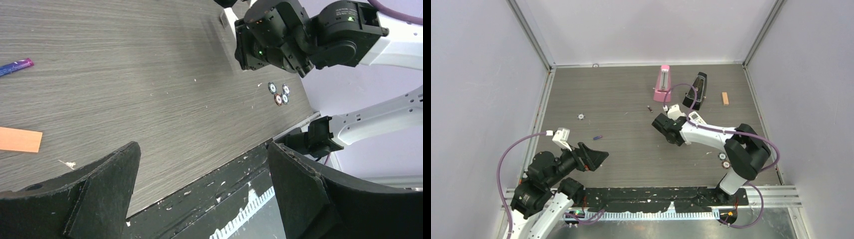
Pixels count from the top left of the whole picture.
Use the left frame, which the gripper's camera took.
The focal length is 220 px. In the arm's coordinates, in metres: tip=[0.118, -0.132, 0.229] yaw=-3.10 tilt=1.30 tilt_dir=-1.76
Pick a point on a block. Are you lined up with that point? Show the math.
Block: pixel (19, 140)
Where the gripper would land if lowered vertically: (110, 172)
Gap right in the picture ≈ -0.110 m
Gap up in the picture ≈ 0.028 m
Picture right, in the arm's axes = (cos(yaw), sin(yaw)) = (cos(-3.10), sin(-3.10)) = (-0.999, -0.042)
Picture up, in the arm's axes = (-sin(yaw), cos(yaw)) = (0.042, -0.999)
Move = gap right × picture right + gap up × picture up = -0.110 × (-0.999, -0.042) + 0.028 × (0.042, -0.999) = (0.111, -0.023) m
Target = tip + move = (0.118, -0.132) + (0.111, -0.023) = (0.229, -0.155) m
Length of the move = √(0.111² + (-0.023)²) = 0.113 m
Lined up (within 0.02 m)? 0.113 ≥ 0.02, so no
